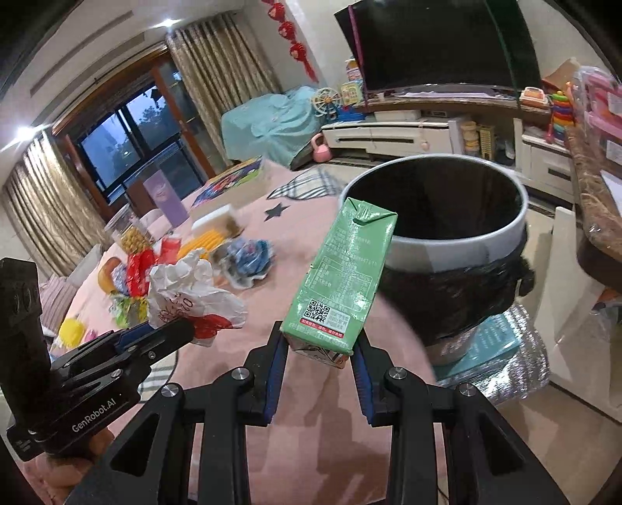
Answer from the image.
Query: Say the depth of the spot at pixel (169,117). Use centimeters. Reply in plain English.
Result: From the lens, the spot at pixel (169,117) is about 274 cm away.
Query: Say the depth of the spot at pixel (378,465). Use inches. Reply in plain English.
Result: Looking through the camera, the spot at pixel (378,465) is about 4 in away.
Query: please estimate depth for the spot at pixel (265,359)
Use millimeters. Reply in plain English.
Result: The spot at pixel (265,359) lies at roughly 86 mm from the camera.
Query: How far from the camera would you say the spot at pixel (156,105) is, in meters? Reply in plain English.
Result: The distance between the lens and the spot at pixel (156,105) is 2.48 m.
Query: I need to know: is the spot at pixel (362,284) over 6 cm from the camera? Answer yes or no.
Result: Yes
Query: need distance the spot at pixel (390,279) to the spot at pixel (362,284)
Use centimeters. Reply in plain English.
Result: Measured in 3D, the distance from the spot at pixel (390,279) to the spot at pixel (362,284) is 9 cm.
